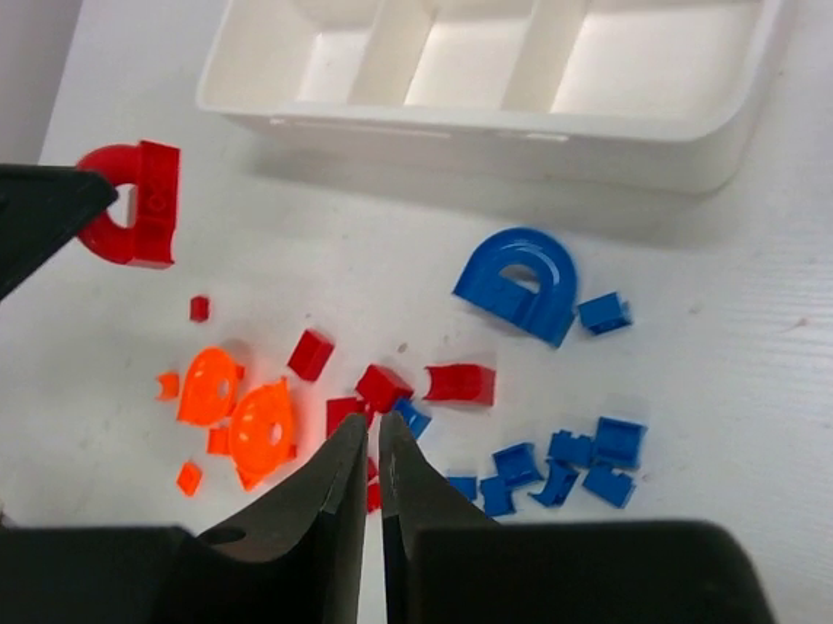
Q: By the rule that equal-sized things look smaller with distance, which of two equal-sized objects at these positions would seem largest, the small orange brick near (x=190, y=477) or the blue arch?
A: the blue arch
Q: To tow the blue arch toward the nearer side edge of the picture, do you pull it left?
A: no
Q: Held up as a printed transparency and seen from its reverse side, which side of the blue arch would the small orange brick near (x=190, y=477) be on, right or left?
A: right
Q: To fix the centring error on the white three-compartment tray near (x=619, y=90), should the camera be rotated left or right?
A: right
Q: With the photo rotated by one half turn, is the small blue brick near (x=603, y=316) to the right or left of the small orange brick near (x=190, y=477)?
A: left
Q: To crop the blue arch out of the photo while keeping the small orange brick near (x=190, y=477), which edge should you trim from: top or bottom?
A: top
